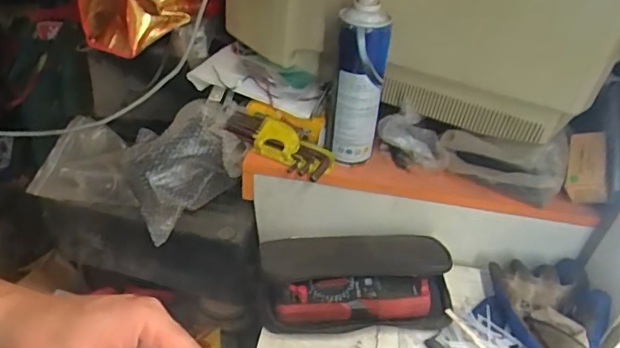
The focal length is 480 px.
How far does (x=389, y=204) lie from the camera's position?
0.650 m

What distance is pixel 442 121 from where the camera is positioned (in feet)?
2.047

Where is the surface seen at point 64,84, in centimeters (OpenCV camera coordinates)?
(-48.9, -17.8, 95.7)

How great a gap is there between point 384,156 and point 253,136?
7.30 inches

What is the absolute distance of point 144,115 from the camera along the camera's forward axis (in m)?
0.786

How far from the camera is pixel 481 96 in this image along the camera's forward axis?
0.571 meters

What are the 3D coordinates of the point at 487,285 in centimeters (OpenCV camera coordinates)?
(24.3, 15.3, 65.9)

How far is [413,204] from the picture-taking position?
644 millimetres

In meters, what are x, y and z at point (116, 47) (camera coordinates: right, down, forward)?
(-0.315, -0.206, 0.779)

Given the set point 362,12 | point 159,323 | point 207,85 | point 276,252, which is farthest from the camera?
point 207,85

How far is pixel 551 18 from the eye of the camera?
2.409ft

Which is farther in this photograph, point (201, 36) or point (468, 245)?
point (201, 36)

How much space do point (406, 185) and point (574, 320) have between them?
25.3 cm

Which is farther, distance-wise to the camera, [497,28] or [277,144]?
[497,28]

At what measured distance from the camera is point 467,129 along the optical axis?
2.003ft

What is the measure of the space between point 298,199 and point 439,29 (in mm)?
395

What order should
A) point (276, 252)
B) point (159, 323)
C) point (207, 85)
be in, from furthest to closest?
point (207, 85)
point (276, 252)
point (159, 323)

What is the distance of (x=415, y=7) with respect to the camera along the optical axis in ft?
2.533

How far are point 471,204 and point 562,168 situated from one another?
0.378ft

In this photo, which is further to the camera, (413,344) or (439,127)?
(439,127)

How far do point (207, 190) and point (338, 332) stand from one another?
0.967ft

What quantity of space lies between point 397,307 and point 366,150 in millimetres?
208

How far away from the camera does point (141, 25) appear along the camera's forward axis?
735 millimetres
